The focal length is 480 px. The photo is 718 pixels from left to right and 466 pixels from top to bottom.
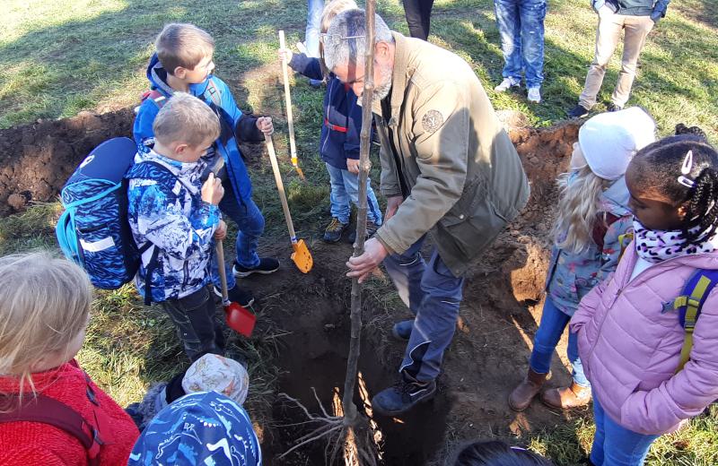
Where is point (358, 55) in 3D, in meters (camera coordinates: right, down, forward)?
(0.00, -0.76, 2.04)

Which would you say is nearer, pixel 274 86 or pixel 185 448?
pixel 185 448

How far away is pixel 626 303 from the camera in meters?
1.82

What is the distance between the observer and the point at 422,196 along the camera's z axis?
2.17 metres

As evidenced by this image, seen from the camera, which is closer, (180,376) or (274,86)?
(180,376)

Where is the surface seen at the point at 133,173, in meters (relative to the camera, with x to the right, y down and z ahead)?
(-1.05, -0.28, 2.24)

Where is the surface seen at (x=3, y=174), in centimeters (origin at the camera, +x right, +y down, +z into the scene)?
(-371, -61, 502)

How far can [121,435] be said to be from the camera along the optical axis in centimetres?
161

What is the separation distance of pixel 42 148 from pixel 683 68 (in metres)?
8.61

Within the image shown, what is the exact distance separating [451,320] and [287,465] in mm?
1355

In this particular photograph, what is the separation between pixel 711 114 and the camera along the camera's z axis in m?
5.86

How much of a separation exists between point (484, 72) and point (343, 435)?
5.96 metres

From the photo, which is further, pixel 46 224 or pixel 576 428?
pixel 46 224

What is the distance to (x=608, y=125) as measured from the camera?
2117 mm

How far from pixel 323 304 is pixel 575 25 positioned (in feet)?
26.0

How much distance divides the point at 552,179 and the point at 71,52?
871 cm

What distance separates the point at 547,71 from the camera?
7129mm

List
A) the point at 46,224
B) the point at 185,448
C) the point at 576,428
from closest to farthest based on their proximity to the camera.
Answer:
the point at 185,448
the point at 576,428
the point at 46,224

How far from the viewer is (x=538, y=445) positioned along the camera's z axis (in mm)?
2688

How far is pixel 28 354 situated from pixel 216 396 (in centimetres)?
50

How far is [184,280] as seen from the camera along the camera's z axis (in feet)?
8.30

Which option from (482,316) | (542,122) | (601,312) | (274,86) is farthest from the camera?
(274,86)

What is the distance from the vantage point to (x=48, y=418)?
1.30 meters
